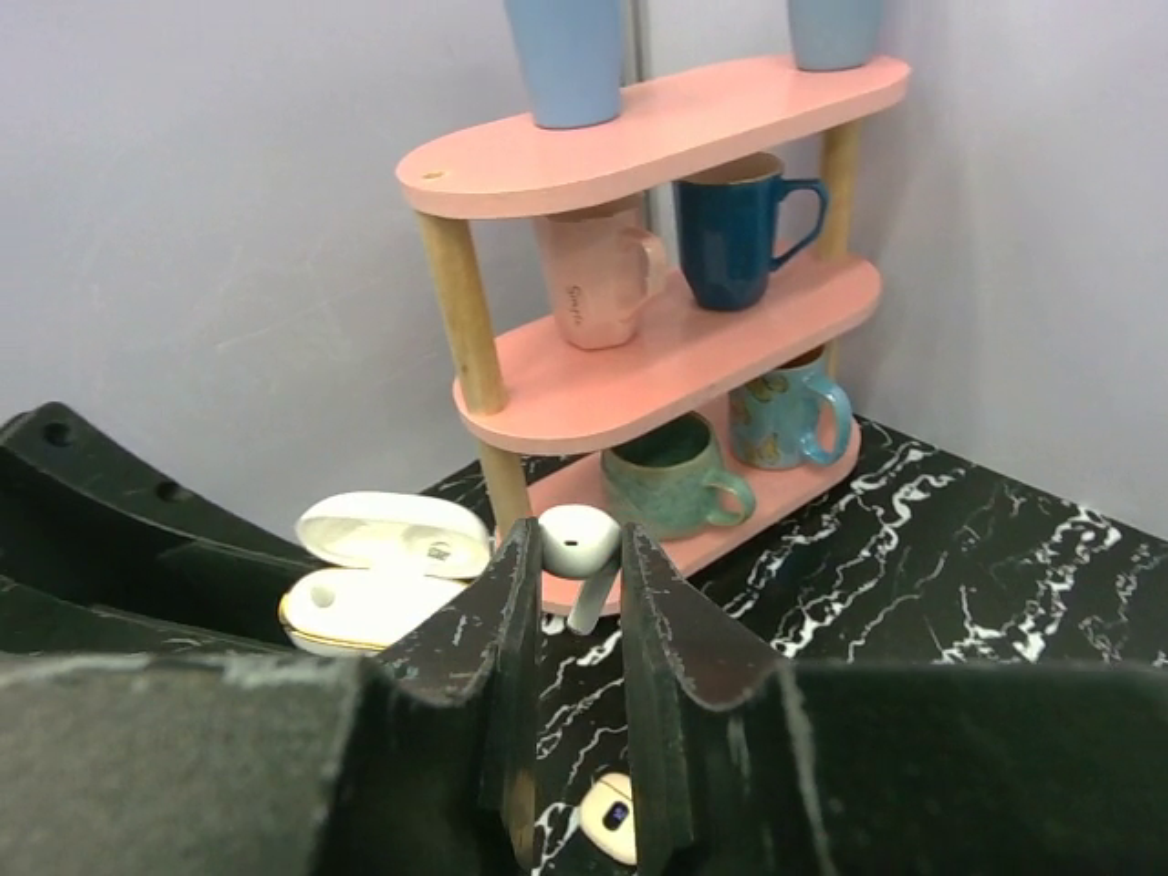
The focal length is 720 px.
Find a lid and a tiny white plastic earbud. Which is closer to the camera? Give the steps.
Lid: pixel (358, 530), depth ≈ 19.0 cm
Tiny white plastic earbud: pixel (581, 537), depth ≈ 13.9 cm
Compare the depths: 13.9 < 19.0
Closer to the camera: tiny white plastic earbud
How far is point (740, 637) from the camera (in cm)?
8.6
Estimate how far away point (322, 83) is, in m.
0.58
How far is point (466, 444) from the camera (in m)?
0.82
